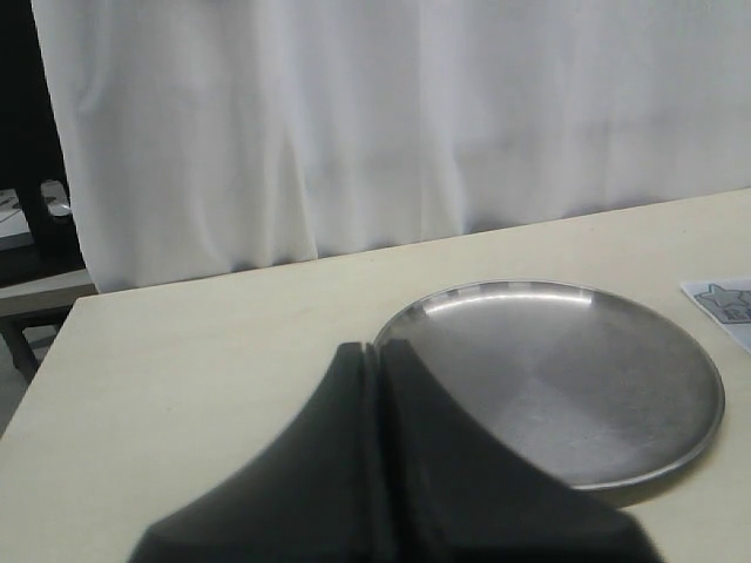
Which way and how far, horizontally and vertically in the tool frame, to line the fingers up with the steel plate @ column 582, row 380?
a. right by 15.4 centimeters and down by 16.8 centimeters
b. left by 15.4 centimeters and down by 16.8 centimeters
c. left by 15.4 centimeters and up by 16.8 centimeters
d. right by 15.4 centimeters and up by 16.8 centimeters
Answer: a. right by 15.4 centimeters and down by 16.8 centimeters
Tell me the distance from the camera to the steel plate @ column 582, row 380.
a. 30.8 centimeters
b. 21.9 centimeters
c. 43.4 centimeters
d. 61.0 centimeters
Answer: c. 43.4 centimeters
